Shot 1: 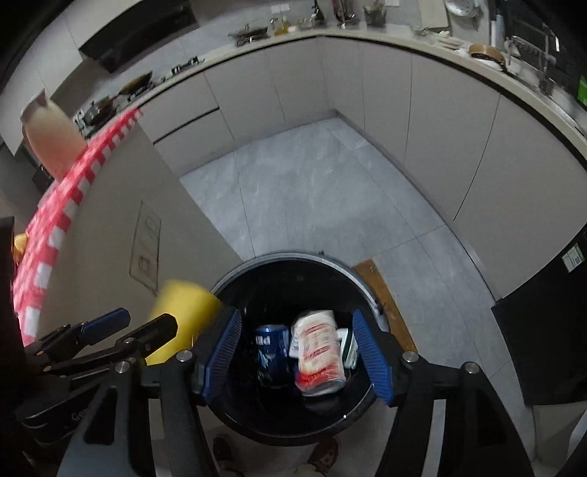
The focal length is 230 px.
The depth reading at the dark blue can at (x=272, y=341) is 32 cm.
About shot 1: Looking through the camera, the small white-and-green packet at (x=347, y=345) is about 29 cm away.
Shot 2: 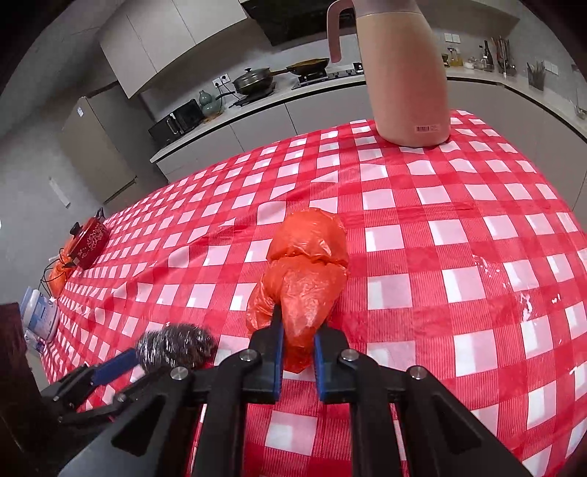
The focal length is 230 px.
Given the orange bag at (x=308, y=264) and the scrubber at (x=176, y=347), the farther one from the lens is the scrubber.
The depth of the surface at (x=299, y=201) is 27 cm.
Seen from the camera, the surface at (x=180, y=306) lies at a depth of 23 cm.
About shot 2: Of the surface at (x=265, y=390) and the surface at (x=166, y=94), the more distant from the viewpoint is the surface at (x=166, y=94).
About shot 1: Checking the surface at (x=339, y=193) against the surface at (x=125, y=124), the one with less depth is the surface at (x=125, y=124).
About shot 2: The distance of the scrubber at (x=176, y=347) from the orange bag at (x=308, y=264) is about 13 cm.
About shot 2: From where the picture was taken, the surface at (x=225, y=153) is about 158 cm away.
